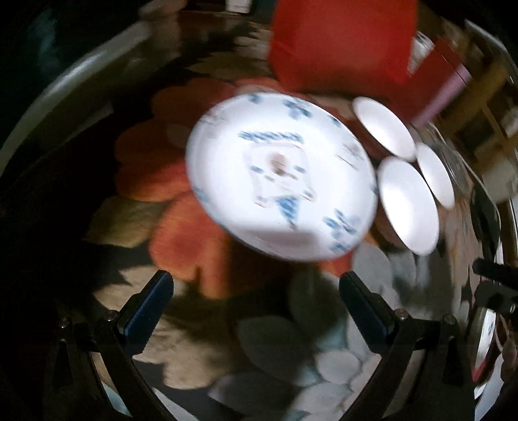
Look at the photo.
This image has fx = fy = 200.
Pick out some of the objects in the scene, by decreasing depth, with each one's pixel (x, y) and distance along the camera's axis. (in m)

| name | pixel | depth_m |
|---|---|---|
| white bowl | [384, 127] | 0.239 |
| white bowl | [408, 203] | 0.202 |
| white bowl | [281, 174] | 0.197 |

